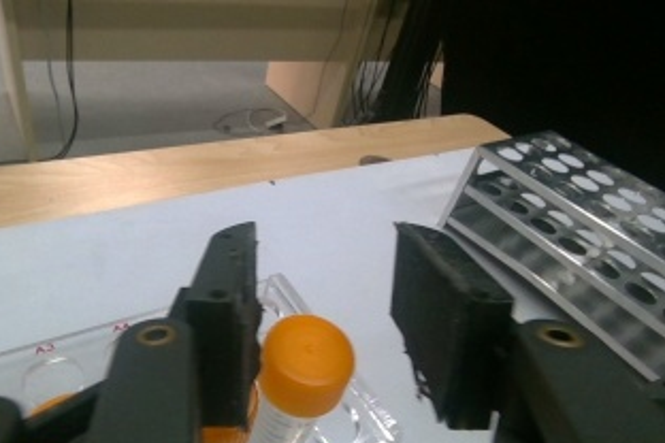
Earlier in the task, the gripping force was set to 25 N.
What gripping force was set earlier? The gripping force was set to 25 N.
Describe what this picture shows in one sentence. A black two-fingered gripper is over a white-topped table, near a tube with an orange cap in a clear holder, with a metal rack full of round holes to the right.
How far should the jaws open to grab the orange cap at (305, 361), in mm? Format: JSON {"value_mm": 19}
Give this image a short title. Robot gripper at a lab table
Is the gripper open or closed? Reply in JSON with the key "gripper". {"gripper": "open"}
